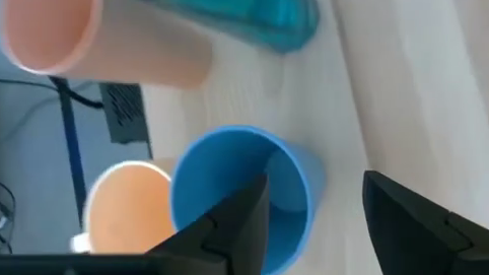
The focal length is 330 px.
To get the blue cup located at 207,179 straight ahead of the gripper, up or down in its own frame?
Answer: down
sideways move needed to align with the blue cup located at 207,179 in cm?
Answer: 5.8 left
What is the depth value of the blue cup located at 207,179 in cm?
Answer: 19.4
